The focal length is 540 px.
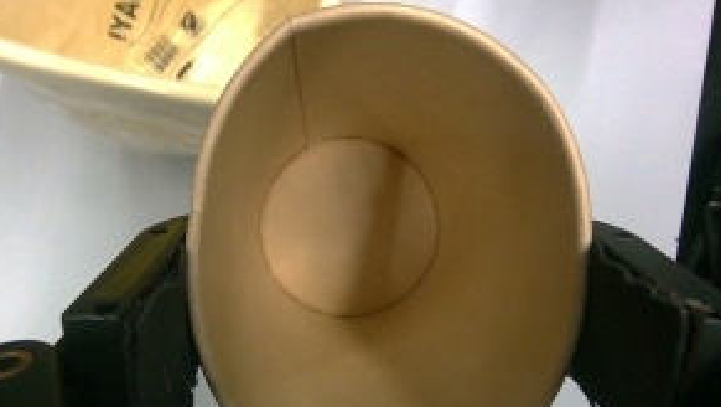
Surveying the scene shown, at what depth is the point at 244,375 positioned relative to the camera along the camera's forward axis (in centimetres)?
8.9

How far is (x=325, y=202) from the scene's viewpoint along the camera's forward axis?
0.16 metres

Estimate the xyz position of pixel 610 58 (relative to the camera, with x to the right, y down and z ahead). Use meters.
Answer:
(0.167, -0.097, 0.374)

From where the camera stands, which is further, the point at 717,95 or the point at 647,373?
the point at 717,95

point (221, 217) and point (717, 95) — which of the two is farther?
point (717, 95)

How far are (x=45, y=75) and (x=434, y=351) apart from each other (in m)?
0.19

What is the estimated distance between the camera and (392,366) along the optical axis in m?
0.12

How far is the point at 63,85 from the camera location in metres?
0.22

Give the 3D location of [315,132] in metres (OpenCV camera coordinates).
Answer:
(-0.012, -0.019, 0.143)

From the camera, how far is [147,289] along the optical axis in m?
0.07

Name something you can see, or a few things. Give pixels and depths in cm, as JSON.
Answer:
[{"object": "bin", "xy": [142, 23], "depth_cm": 31.4}, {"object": "cup", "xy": [390, 246], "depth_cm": 16.1}]

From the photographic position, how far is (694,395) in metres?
0.06

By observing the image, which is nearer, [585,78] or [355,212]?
[355,212]

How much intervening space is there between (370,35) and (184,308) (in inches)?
1.99

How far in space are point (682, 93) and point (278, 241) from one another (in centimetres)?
33.0

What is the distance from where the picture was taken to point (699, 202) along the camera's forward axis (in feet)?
1.28

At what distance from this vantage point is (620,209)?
359 mm

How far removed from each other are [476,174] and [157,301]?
74mm
